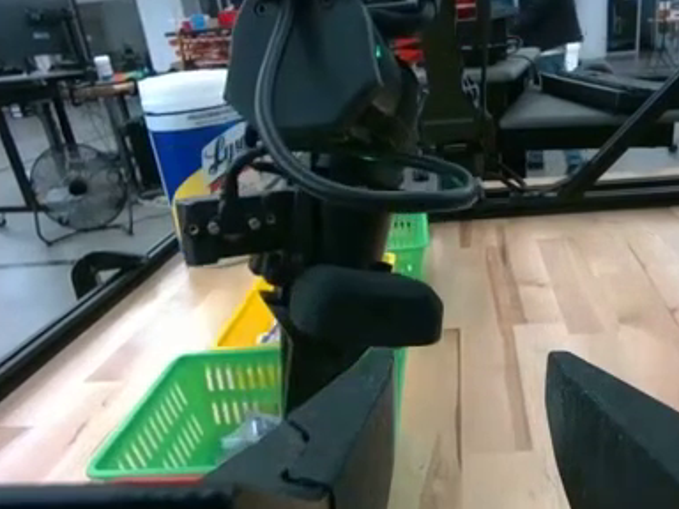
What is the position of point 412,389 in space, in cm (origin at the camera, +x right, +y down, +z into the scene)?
(5.8, 10.6, 44.4)

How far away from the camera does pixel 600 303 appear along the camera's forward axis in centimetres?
52.3

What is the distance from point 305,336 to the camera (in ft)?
0.856

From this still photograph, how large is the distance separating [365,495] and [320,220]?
184 mm

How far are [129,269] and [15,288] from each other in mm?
2770

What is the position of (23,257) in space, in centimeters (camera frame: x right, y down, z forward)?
(-177.0, 2.0, 351.9)

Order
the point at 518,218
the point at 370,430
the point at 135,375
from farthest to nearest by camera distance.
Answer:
the point at 518,218 > the point at 135,375 > the point at 370,430

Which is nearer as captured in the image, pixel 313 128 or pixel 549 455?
pixel 313 128

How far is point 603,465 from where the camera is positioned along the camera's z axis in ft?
0.242

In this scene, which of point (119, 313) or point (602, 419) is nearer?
point (602, 419)

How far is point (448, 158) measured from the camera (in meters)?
0.751

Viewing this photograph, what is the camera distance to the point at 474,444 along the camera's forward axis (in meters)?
0.373

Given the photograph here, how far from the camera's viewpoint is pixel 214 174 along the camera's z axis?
71.2 cm

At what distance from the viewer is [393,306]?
0.240 metres

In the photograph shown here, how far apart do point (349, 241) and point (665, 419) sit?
0.188 m

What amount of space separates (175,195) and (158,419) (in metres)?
0.399

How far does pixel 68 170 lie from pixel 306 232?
3.900 metres

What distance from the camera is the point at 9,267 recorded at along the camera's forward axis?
3.443 metres

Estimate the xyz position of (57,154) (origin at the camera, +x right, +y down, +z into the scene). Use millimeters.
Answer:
(-1690, -602, 3761)

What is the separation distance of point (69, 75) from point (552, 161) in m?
3.422

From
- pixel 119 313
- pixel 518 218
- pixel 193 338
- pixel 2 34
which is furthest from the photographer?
pixel 2 34

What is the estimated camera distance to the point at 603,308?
512 mm
